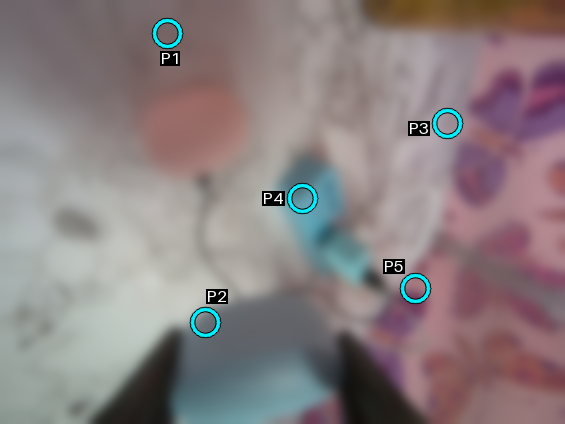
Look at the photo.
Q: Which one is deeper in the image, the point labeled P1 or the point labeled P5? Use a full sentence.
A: Between the point labeled P5 and the point labeled P1, the one lying at greater depth is the point labeled P5.
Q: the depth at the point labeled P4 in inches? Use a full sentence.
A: The range from the camera to the point labeled P4 is 7.8 in.
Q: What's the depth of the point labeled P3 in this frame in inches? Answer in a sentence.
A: The camera's distance to the point labeled P3 comes out to 17.0 in.
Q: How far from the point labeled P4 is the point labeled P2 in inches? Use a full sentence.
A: As the crow flies, the point labeled P2 to the point labeled P4 is 5.3 in.
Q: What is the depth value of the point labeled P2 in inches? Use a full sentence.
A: The range from the camera to the point labeled P2 is 3.0 in.
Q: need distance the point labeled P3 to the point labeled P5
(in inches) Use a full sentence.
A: Between the point labeled P3 and the point labeled P5, the distance is 21.5 in.
